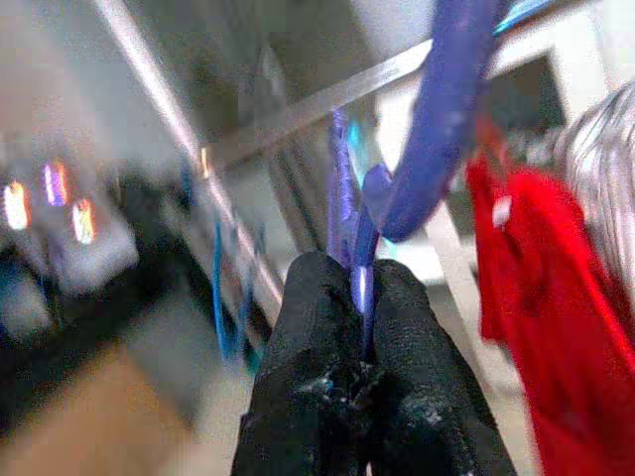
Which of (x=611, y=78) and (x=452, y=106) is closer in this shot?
(x=452, y=106)

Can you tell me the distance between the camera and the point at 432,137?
5.5 centimetres

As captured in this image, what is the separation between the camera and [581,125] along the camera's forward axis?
0.871ft

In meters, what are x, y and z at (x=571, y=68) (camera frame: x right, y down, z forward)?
(0.389, -0.253, 0.604)

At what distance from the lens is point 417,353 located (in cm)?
6.2

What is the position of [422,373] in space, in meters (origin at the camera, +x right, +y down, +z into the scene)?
(0.016, 0.021, 0.060)

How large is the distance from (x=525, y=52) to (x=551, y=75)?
0.055m

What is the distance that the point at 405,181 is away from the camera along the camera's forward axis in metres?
0.060

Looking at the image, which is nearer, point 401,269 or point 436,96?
point 436,96

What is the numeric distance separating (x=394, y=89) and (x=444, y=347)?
0.756m

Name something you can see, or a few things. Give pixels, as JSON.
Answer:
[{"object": "purple hanger", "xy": [437, 128]}]

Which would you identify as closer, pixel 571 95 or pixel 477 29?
pixel 477 29

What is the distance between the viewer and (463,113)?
53 millimetres

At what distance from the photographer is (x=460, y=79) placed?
52 mm

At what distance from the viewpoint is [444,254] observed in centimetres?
86.1

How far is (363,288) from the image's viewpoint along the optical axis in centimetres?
7.6

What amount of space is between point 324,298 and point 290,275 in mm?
16

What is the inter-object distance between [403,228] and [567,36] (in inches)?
27.52
